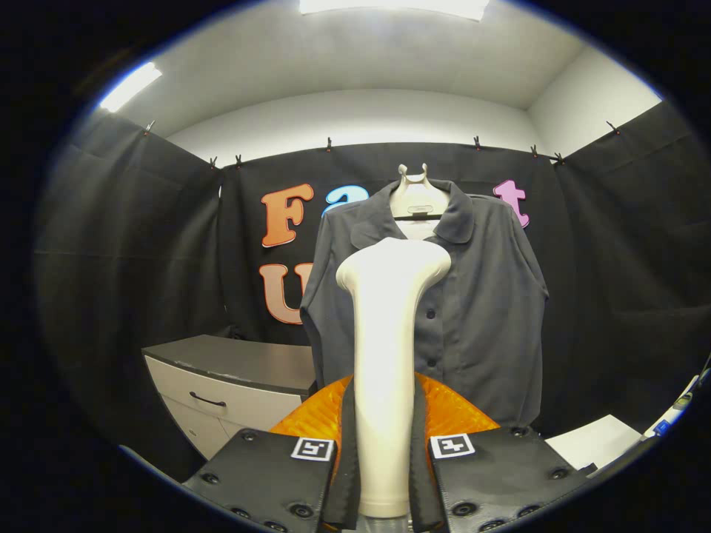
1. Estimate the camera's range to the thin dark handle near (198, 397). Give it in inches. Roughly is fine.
17 inches
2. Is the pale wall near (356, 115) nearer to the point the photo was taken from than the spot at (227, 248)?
no
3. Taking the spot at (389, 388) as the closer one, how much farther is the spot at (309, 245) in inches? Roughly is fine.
40 inches
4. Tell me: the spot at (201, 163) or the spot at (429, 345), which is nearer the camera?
the spot at (429, 345)
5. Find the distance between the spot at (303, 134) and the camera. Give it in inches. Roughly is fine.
60 inches
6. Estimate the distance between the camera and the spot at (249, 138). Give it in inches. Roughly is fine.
63 inches
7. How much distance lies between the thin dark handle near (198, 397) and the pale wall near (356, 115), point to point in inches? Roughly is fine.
82 inches
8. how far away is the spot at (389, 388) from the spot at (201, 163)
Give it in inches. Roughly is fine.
59 inches
